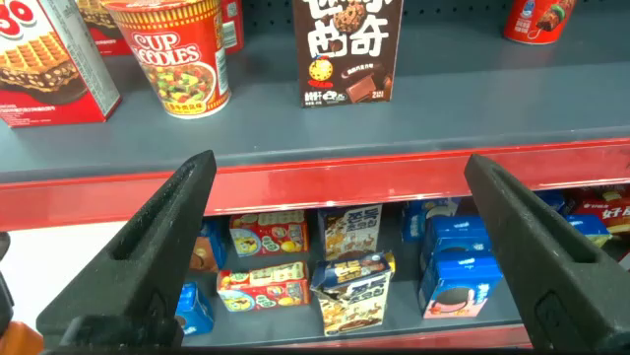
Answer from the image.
### How far is the spot at pixel (471,84) beyond the brown cookie box seen at (345,49) as seen from the camera (cm)? Just the number.
6.6

### The spot at pixel (197,265) — depth (cm)? Just the number.
62.3

### Need depth of the spot at pixel (166,262) from the camera. Give it in cm. Just the number.
8.6

### For this image, determine the depth of the spot at pixel (261,326). Give it in cm. Just the number.
57.4

### How far off is the spot at pixel (535,163) from the brown cookie box seen at (345,49) (cm)? Just the number.
18.8

### How much farther into the scene does the spot at pixel (476,245) lie than the spot at pixel (520,55) (cm)? Just the number.
12.5

